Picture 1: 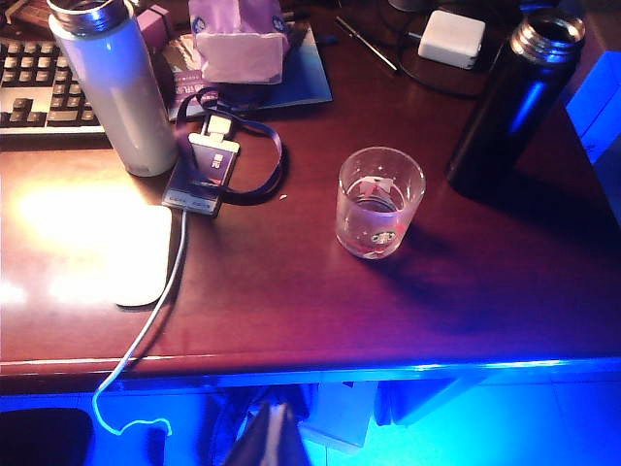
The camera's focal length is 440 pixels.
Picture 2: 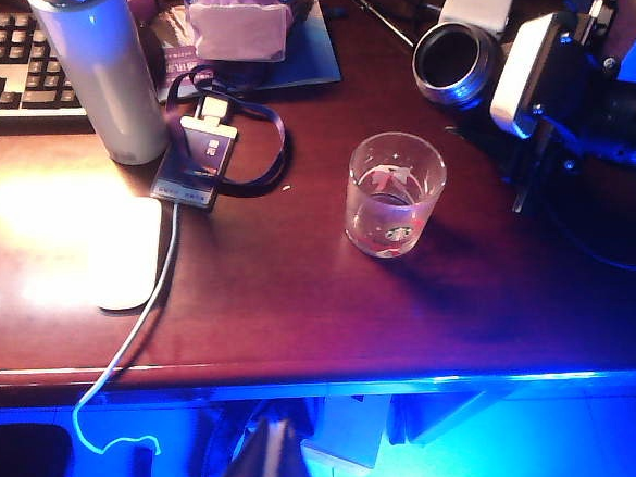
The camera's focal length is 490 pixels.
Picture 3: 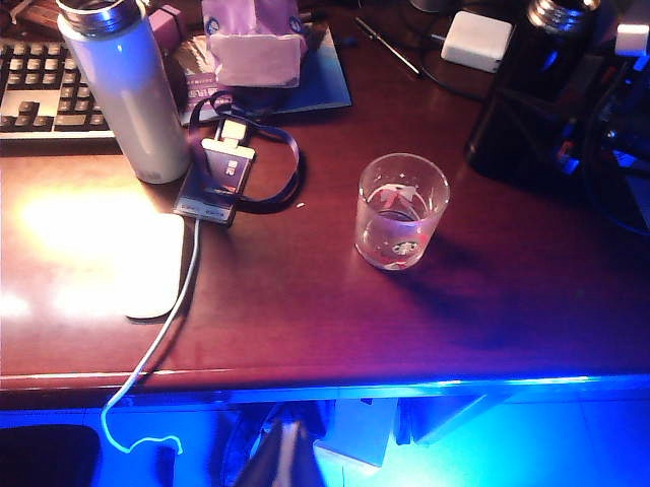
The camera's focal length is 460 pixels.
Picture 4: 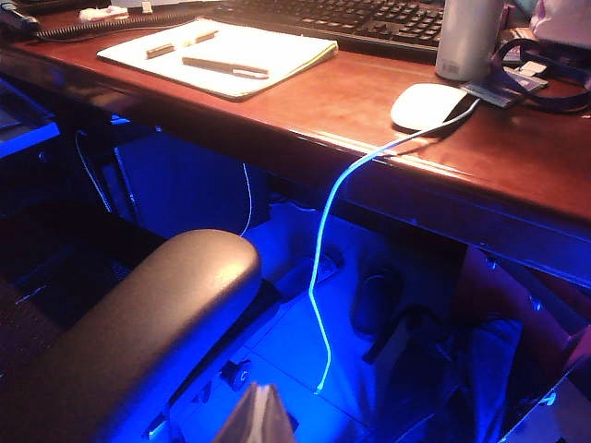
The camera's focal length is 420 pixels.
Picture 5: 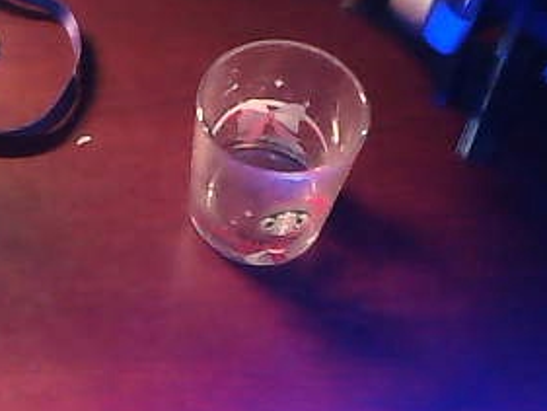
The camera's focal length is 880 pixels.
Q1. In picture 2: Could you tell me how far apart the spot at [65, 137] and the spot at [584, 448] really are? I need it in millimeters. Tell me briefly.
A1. ~1234 mm

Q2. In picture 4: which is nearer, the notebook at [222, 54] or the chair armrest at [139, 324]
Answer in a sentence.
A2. I'd say the chair armrest.

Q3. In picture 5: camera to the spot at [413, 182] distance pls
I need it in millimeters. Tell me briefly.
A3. Looks like 508 mm.

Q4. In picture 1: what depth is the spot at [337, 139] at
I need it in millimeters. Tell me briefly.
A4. 542 mm or so.

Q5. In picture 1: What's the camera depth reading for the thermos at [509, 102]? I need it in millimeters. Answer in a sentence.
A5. It's roughly 393 mm from the lens.

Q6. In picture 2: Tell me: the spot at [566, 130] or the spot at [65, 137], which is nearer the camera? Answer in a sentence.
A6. It looks like the spot at [566, 130] is nearer.

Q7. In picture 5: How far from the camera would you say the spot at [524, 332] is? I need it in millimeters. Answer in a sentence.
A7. The spot at [524, 332] sits about 472 mm away.

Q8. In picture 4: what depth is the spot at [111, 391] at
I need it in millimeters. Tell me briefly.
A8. Maybe 270 mm.

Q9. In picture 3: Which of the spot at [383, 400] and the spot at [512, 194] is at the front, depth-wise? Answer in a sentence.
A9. That would be the spot at [512, 194].

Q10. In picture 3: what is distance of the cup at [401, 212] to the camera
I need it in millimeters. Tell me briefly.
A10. About 459 mm.

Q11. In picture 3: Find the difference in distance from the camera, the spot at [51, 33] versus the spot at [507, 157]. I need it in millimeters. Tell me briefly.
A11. Looks like 106 mm.

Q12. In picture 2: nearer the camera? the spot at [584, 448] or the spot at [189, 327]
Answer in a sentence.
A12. The spot at [189, 327] is the nearer one.

